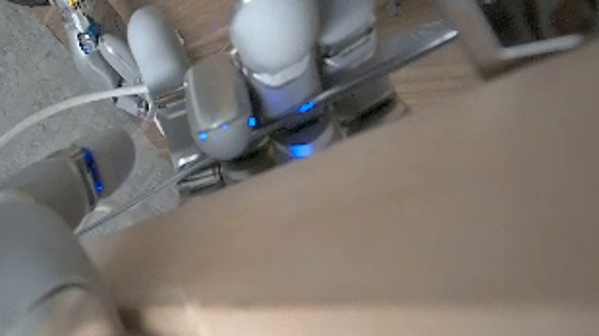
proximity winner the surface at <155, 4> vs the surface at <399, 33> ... The surface at <399, 33>
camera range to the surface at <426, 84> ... 0.437 m
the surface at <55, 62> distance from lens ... 0.759 m
